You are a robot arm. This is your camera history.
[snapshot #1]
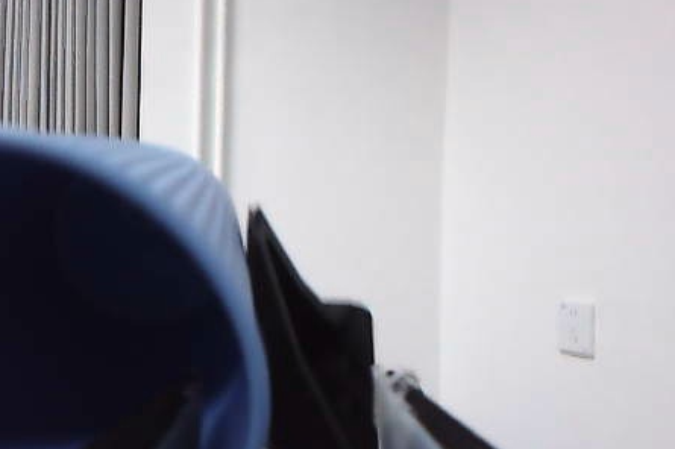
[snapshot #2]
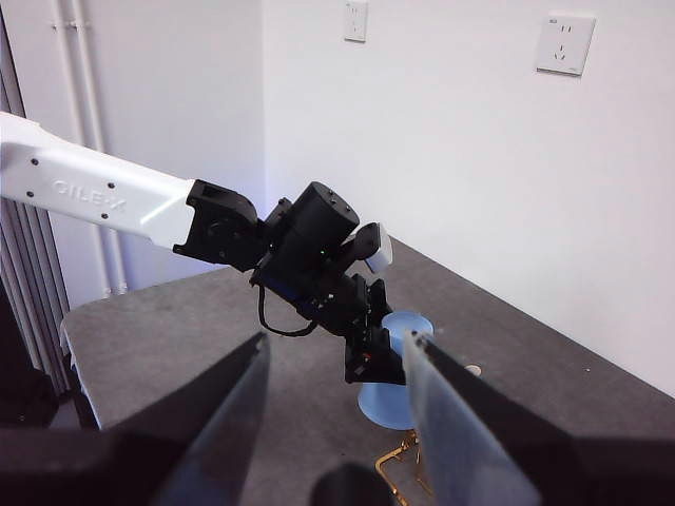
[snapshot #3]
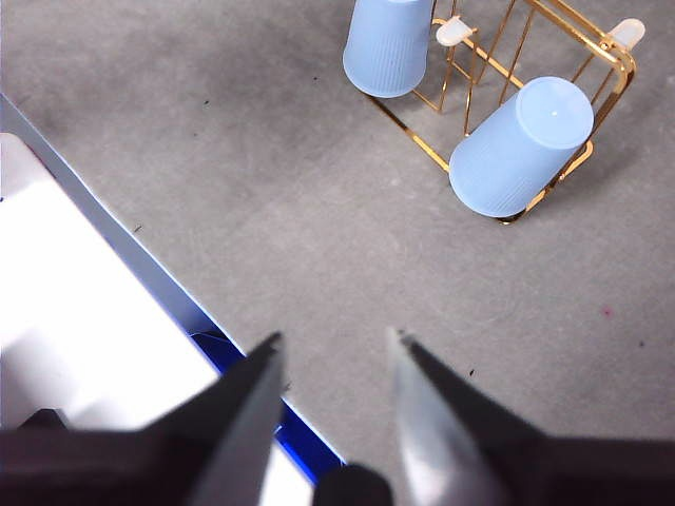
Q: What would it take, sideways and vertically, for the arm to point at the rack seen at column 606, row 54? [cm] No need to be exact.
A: 17 cm to the right; 8 cm up
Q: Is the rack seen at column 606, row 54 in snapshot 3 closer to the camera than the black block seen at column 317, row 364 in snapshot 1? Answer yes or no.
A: no
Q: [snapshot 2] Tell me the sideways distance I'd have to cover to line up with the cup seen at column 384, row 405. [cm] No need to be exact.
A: 4 cm to the right
